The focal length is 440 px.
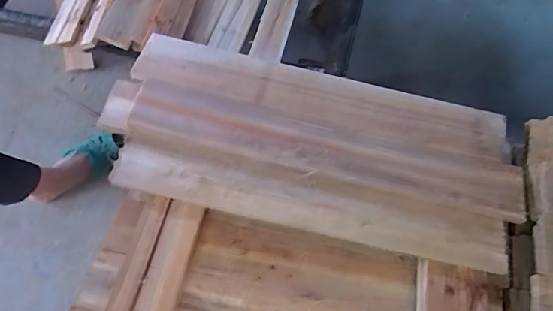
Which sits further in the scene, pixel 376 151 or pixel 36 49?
pixel 36 49

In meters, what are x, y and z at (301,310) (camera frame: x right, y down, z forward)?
(0.030, 0.188, 0.533)

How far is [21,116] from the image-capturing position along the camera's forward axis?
1124 mm

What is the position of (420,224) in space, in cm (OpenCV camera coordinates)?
(17.3, 8.4, 53.1)

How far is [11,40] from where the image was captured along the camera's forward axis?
46.16 inches

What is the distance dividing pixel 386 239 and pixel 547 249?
0.175 meters

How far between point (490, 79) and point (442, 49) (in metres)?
0.182

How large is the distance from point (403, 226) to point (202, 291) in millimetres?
257

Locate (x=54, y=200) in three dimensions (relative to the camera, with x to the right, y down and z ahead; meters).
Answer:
(-0.509, 0.104, 1.009)

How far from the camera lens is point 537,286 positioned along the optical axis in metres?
0.494

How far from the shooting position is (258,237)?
0.570 meters

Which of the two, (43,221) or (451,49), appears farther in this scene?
(451,49)

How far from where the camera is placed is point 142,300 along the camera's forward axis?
19.51 inches

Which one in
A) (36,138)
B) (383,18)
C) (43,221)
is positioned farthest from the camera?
(383,18)

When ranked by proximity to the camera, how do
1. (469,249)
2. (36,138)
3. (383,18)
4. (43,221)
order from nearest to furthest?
(469,249), (43,221), (36,138), (383,18)

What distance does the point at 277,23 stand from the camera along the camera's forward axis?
3.299 feet

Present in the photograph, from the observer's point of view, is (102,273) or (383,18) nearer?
(102,273)

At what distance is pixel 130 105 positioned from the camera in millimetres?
571

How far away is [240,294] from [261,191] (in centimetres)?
12.9

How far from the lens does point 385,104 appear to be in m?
0.577

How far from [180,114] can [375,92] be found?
0.843ft

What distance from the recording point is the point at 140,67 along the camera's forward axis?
1.950ft

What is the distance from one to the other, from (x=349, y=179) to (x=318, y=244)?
3.77 inches
